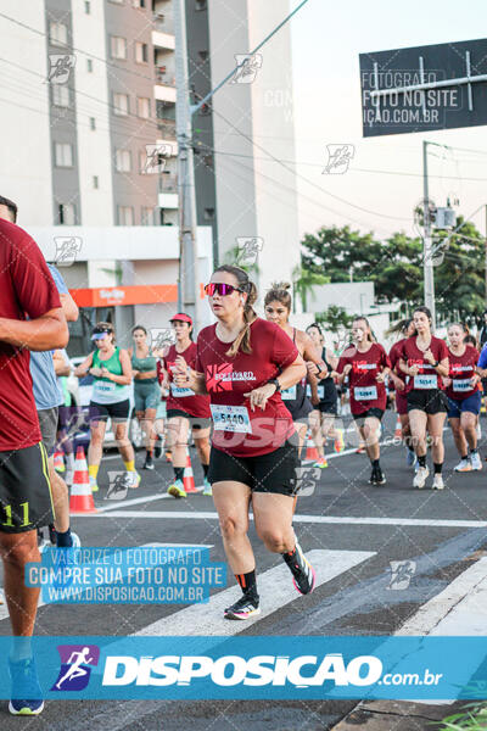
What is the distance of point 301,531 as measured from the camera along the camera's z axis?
837 centimetres

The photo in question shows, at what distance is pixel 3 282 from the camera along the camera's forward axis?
12.6ft

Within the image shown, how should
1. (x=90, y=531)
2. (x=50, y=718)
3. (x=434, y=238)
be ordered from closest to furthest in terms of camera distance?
(x=50, y=718) < (x=90, y=531) < (x=434, y=238)

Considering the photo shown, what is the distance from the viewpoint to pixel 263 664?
15.5 ft

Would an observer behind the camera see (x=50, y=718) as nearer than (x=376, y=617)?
Yes

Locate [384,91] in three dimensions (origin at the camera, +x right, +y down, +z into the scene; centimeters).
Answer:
(151, -293, 1060)

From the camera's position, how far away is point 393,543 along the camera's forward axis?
25.2ft

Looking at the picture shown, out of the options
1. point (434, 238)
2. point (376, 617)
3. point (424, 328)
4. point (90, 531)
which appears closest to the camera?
point (376, 617)

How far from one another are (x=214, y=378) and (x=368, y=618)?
159cm

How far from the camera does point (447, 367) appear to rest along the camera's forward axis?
10891mm

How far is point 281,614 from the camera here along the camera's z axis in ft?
18.6

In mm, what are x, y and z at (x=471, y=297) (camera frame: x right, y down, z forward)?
(13914, -4118, 60188)

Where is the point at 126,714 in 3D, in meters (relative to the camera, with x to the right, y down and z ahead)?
(-0.50, 1.48, 4.18)

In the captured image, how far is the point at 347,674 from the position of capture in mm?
4527

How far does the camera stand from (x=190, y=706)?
426cm

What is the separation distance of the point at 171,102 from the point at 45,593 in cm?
4891

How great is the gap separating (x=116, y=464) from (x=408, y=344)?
519cm

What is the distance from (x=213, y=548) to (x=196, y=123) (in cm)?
5351

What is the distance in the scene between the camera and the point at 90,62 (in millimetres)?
41594

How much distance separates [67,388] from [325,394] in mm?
3860

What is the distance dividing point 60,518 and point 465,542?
10.5 ft

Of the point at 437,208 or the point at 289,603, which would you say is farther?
the point at 437,208

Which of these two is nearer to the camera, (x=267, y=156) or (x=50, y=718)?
(x=50, y=718)
